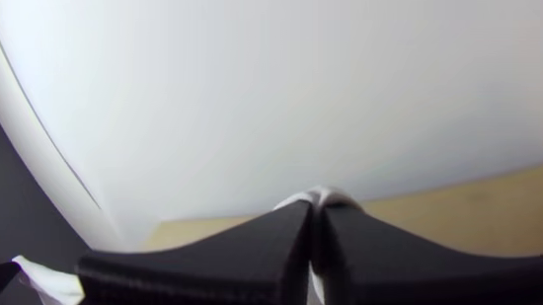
1. What is the distance between the camera and the spot at x=487, y=233? Reply in plain English.
0.435 meters.
2. What is the distance between the camera and the spot at x=355, y=85? Reply in plain English.
0.552 meters.
3. What is the distance between the camera and the spot at x=188, y=131? Reply in plain English.
0.770 meters.
4. What is the distance between the camera and the spot at x=55, y=61? Reply in plain English.
0.852 meters.
5. What is the distance between the camera and the spot at x=349, y=26? Reply in plain English.
0.496 meters.
6. What is the distance between the camera and the spot at x=102, y=266? Reply in plain English.
0.043 meters.
7. How far away does the spot at x=453, y=134 sit from the point where this was shot? Reply in plain English.
About 0.532 meters from the camera.
8. If you measured straight from the spot at x=453, y=134 to the spot at x=487, y=233 with a ruler, what would you get? Reply in plain English.
About 0.188 meters, straight-line.
